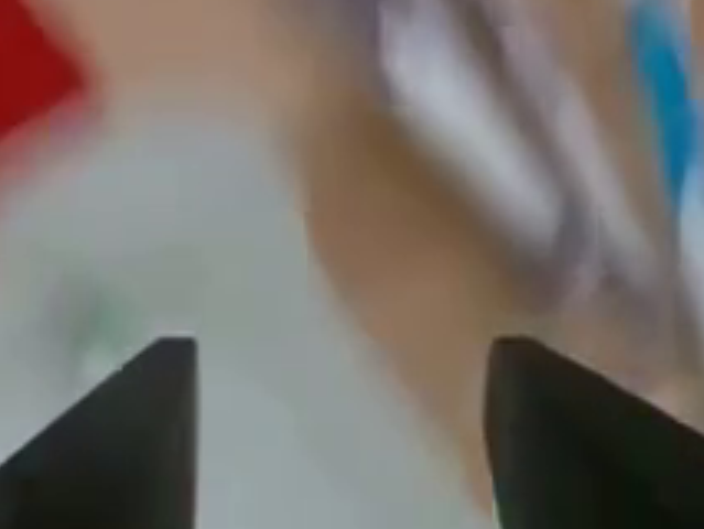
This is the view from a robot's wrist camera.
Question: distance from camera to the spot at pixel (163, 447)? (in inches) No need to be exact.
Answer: Maybe 3 in.

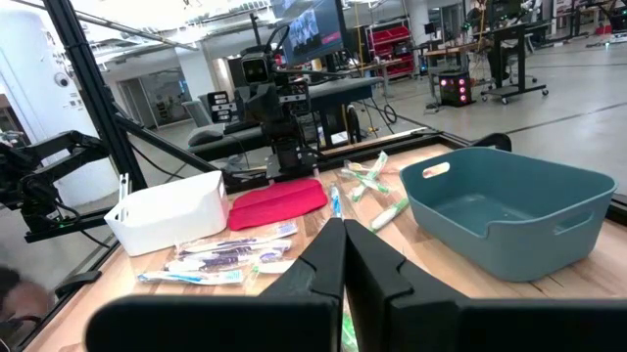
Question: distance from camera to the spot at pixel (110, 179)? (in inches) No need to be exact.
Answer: Maybe 160 in.

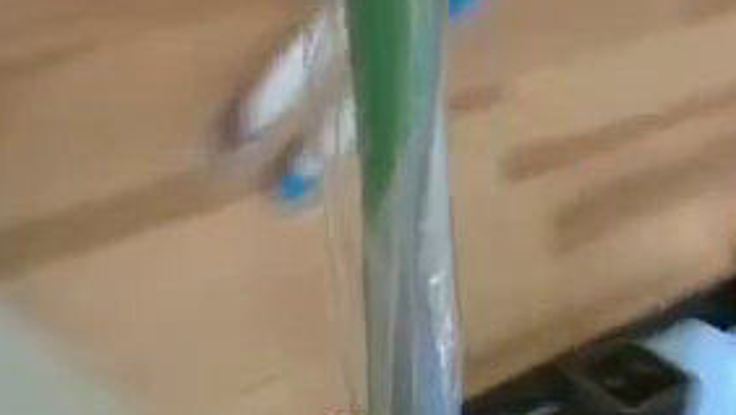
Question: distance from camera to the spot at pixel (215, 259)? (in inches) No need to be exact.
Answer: Maybe 11 in.

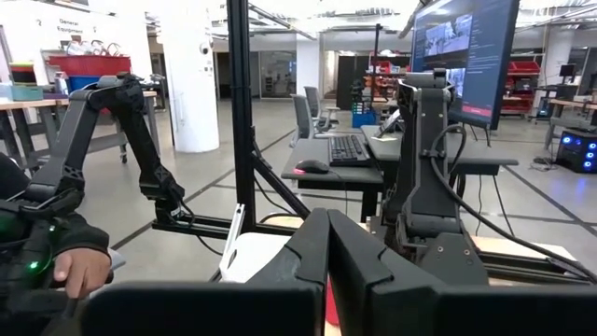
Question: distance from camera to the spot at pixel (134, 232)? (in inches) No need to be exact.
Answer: Maybe 95 in.

